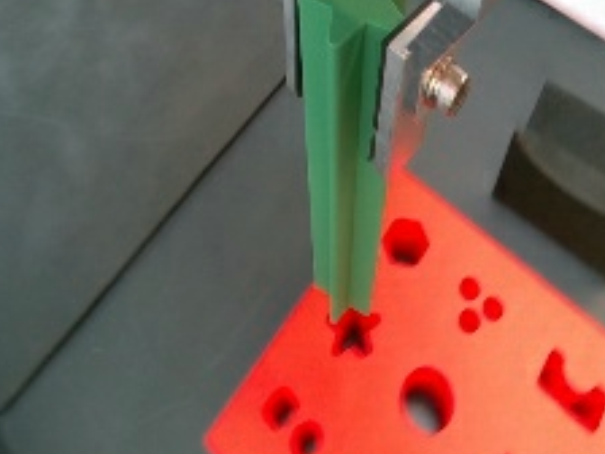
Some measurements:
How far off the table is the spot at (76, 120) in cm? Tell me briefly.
Measured up from the table, the spot at (76, 120) is at 8.5 cm.
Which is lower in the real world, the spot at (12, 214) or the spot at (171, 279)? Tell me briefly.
Of the spot at (12, 214) and the spot at (171, 279), the spot at (171, 279) is lower.
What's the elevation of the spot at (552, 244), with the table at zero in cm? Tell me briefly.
The spot at (552, 244) is 0.0 cm above the table.
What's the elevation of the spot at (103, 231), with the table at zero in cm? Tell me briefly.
Measured up from the table, the spot at (103, 231) is at 3.1 cm.
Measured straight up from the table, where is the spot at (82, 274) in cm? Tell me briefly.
Relative to the table, the height of the spot at (82, 274) is 2.4 cm.
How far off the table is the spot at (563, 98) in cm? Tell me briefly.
Measured up from the table, the spot at (563, 98) is at 3.4 cm.
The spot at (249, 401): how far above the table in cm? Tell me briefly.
The spot at (249, 401) is 4.9 cm above the table.
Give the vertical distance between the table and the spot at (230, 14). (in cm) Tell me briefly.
Relative to the table, the height of the spot at (230, 14) is 6.6 cm.
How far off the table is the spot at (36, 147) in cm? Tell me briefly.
Relative to the table, the height of the spot at (36, 147) is 9.0 cm.
